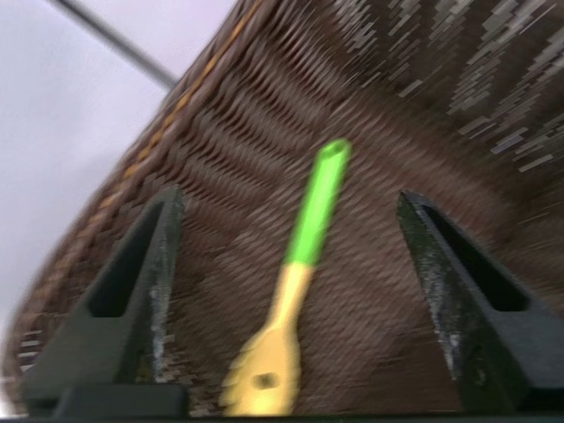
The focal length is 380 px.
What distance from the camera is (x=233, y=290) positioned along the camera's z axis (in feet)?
0.846

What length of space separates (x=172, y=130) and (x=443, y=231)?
0.129 meters

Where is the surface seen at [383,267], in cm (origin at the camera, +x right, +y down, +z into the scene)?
(6.1, 3.3, 23.0)

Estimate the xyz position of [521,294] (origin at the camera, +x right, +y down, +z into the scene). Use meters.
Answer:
(0.053, 0.018, 0.086)

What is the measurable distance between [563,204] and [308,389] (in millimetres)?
168

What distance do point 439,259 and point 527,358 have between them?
0.033 m

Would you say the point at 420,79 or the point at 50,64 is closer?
the point at 50,64

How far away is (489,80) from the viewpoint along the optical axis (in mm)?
177

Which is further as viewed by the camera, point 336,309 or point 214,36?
point 336,309

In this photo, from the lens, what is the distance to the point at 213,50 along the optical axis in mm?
179

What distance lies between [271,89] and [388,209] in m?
0.100

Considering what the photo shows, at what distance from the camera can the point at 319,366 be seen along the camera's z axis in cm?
23.2

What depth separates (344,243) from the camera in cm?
24.0

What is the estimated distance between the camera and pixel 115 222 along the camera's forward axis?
0.191 m

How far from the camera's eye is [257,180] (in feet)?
0.809

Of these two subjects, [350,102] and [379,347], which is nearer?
[379,347]

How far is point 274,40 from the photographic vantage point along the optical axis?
0.622 feet
